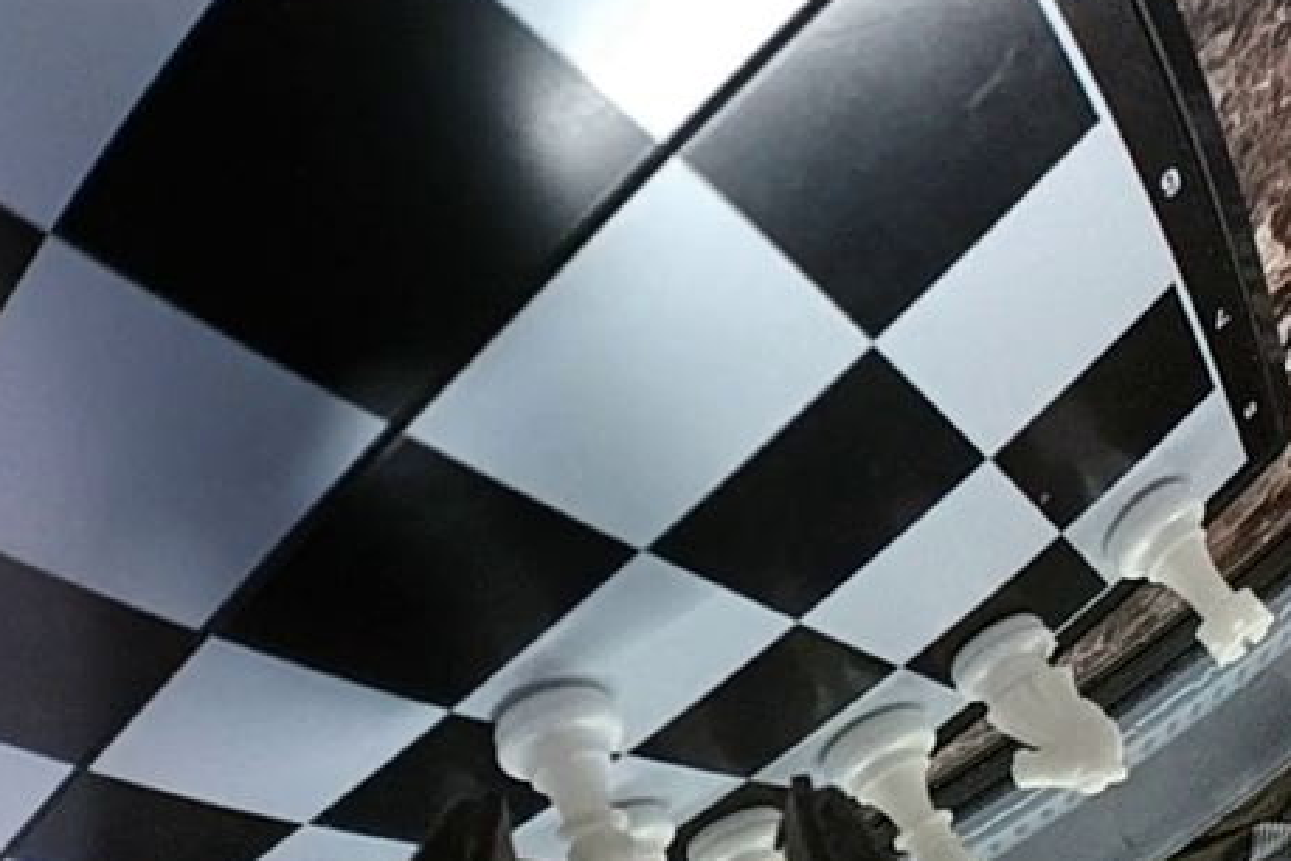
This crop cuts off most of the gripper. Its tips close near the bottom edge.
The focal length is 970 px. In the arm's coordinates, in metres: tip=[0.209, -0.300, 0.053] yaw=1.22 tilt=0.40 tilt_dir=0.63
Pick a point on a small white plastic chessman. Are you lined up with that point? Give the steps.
Small white plastic chessman: at (1073, 741)
Going straight down, the gripper lands at: (593, 700)
Offset right in the image ≈ 0.067 m
Offset up in the image ≈ -0.028 m
Image right, in the arm's axes = (cos(yaw), sin(yaw)) = (cos(1.22), sin(1.22)) = (0.344, 0.939)
Image up, in the arm's axes = (-sin(yaw), cos(yaw)) = (-0.939, 0.344)
Move = offset right · image right + offset up · image up = 0.067 · (0.344, 0.939) + (-0.028) · (-0.939, 0.344) = (0.049, 0.053) m
New position = tip + move = (0.209, -0.300) + (0.049, 0.053) = (0.258, -0.247) m
Distance to move = √(0.049² + 0.053²) = 0.072 m
Lined up (within 0.02 m)? 0.072 ≥ 0.02, so no
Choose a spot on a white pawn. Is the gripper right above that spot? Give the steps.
White pawn: at (1160, 536)
Going straight down, the gripper lands at: (593, 700)
Offset right in the image ≈ 0.091 m
Offset up in the image ≈ -0.009 m (measured parallel to the ground, though from here the point appears above the landing spot)
Image right, in the arm's axes = (cos(yaw), sin(yaw)) = (cos(1.22), sin(1.22)) = (0.344, 0.939)
Image up, in the arm's axes = (-sin(yaw), cos(yaw)) = (-0.939, 0.344)
Move = offset right · image right + offset up · image up = 0.091 · (0.344, 0.939) + (-0.009) · (-0.939, 0.344) = (0.040, 0.082) m
New position = tip + move = (0.209, -0.300) + (0.040, 0.082) = (0.249, -0.218) m
Distance to move = √(0.040² + 0.082²) = 0.091 m
Lined up (within 0.02 m)? 0.091 ≥ 0.02, so no
